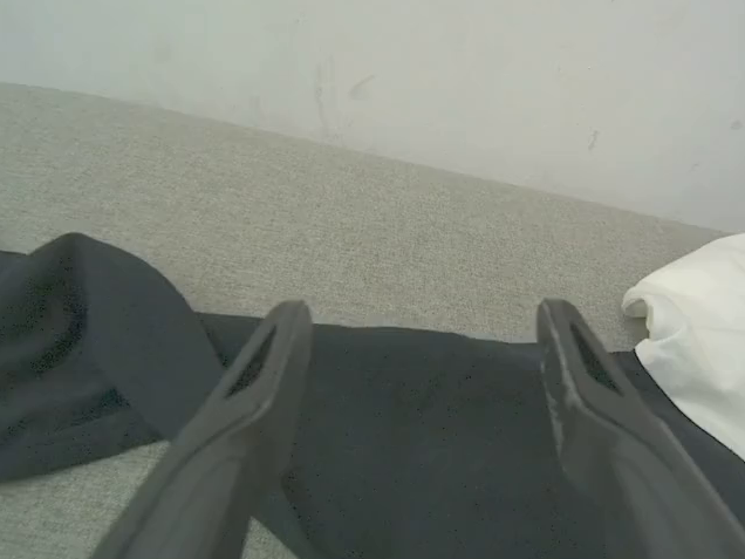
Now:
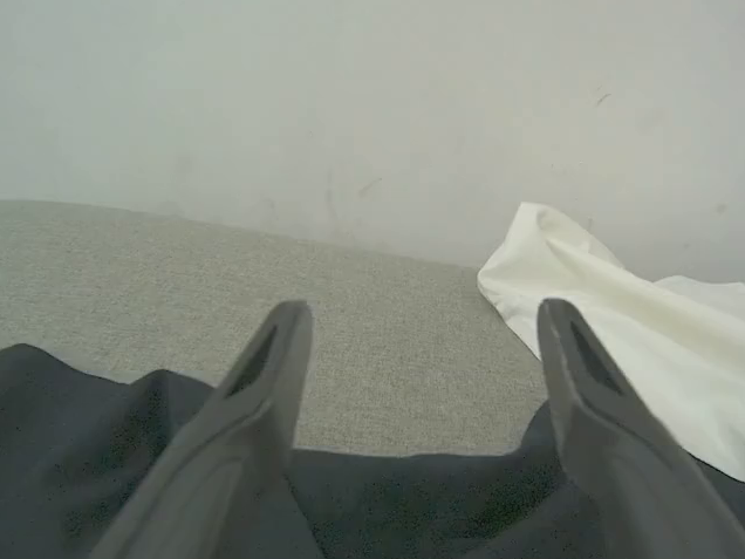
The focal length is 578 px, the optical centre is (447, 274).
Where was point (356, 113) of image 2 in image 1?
[347, 0]
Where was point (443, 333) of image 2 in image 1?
[425, 233]
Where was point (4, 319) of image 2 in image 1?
out of view
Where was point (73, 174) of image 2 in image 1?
[45, 59]
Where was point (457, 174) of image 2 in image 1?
[455, 74]
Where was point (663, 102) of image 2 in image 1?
[683, 2]
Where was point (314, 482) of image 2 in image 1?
hidden
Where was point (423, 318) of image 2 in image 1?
[405, 217]
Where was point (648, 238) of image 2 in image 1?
[655, 155]
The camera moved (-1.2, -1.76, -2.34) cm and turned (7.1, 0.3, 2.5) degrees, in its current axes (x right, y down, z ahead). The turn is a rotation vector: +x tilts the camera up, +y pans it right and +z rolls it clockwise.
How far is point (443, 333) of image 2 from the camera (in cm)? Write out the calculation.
In image 1: (425, 233)
Lens distortion: small
Without the rotation = (425, 233) rotated by (-7.1, -0.3, -2.5) degrees = (422, 306)
Shift in y = 306 - 333 = -27 px
Pixels from centre = 306 - 274 = 32 px
Depth = (focal length * move down - pixels from centre * move ahead) / shift = (578 * (-1.76) - 32 * (-2.34)) / (-27) = (-1017.28 - (-74.88)) / (-27) = -942.4 / (-27) = 34.9 cm
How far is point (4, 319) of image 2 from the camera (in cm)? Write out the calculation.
In image 1: out of view, so can't triangulate
Depth: about 30.0 cm
